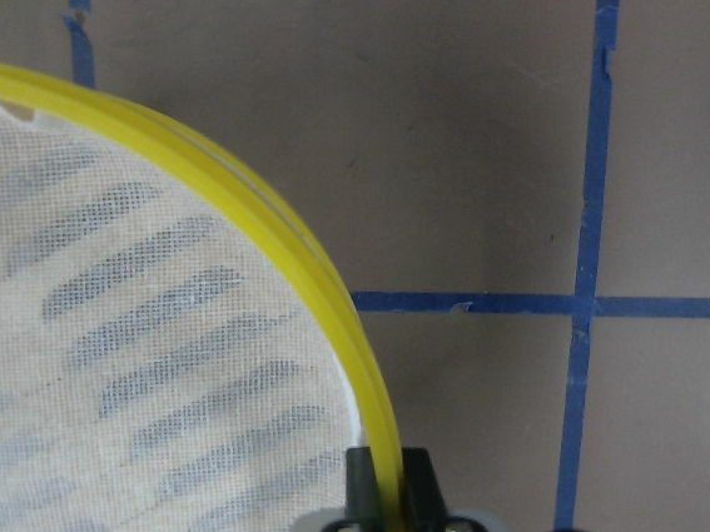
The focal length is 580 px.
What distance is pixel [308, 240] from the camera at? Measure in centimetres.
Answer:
13.7cm
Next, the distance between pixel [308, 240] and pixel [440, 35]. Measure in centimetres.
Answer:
16.9cm
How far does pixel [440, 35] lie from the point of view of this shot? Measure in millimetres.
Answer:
265mm
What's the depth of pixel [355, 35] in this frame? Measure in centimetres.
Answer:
26.6cm
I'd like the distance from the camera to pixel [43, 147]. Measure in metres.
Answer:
0.147m
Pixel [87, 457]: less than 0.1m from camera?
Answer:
no
